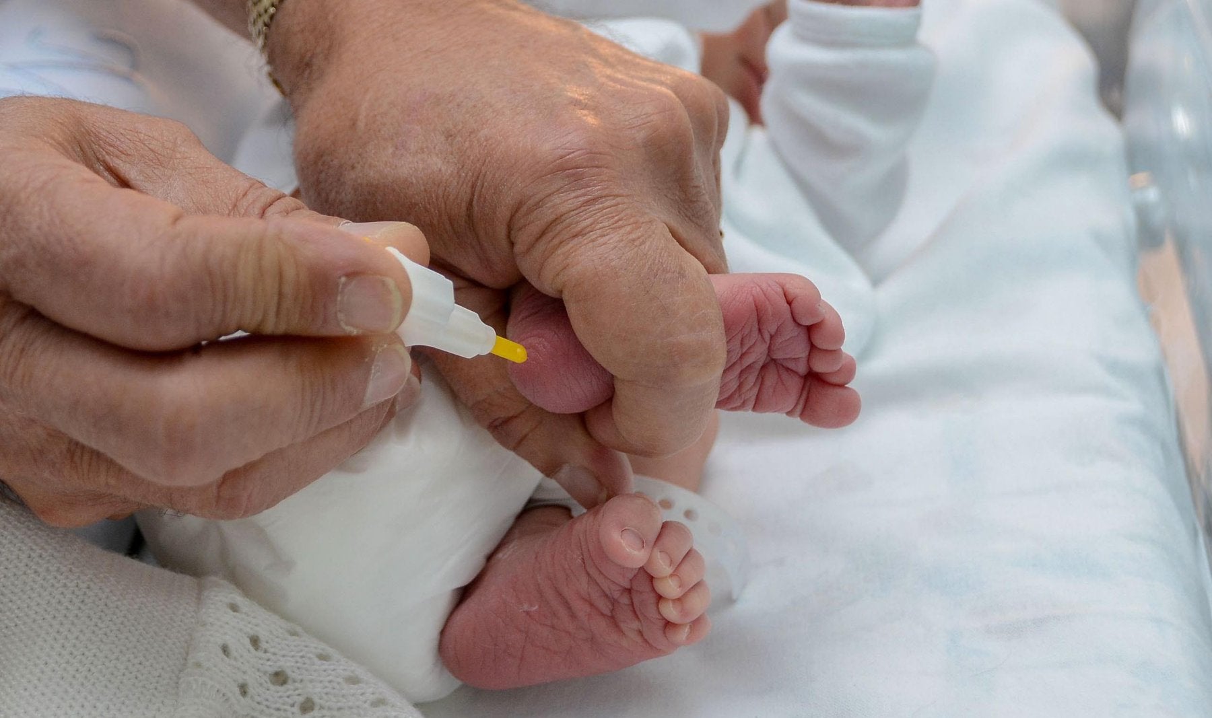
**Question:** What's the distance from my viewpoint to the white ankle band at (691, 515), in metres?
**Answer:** The estimated depth of the white ankle band at (691, 515) from the camera is 0.299 m.

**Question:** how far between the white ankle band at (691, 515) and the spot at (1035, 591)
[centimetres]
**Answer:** The distance separating the white ankle band at (691, 515) and the spot at (1035, 591) is roughly 7.5 cm.

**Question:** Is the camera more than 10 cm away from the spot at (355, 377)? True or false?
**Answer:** true

